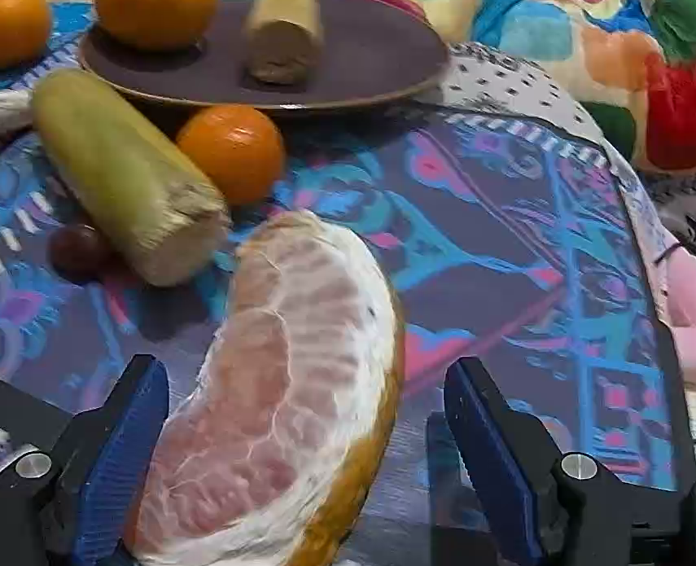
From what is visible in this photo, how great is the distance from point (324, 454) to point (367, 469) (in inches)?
0.42

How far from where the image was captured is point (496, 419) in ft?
0.299

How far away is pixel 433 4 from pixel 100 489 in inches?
20.70

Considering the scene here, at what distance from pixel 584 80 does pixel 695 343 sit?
0.913 feet

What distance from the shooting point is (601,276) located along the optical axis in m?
0.175

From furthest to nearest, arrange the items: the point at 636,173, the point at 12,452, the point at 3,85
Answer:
the point at 636,173, the point at 3,85, the point at 12,452

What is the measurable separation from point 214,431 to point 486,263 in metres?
0.111

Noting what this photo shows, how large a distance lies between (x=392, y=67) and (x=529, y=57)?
30.5cm

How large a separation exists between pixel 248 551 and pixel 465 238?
0.130 meters

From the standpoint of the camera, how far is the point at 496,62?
0.279 metres

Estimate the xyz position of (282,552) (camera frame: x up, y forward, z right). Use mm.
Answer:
(-53, 89, -12)

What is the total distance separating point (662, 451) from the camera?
0.130 m

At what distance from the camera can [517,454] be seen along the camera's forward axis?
0.267 ft

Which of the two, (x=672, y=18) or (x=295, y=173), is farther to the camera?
(x=672, y=18)

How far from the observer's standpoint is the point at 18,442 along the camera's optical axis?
10.2 centimetres

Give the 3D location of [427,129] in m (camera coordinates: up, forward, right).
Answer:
(0.067, 0.214, 0.036)

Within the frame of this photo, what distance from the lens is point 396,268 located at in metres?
0.166

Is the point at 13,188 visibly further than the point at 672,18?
No

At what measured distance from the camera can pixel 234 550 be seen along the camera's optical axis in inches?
3.46

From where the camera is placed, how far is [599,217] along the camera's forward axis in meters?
0.198

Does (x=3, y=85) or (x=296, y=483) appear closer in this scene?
(x=296, y=483)

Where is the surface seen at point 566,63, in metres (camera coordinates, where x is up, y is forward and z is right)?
(0.221, 0.454, 0.233)

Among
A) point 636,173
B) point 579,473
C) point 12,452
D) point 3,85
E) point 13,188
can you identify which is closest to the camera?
point 579,473
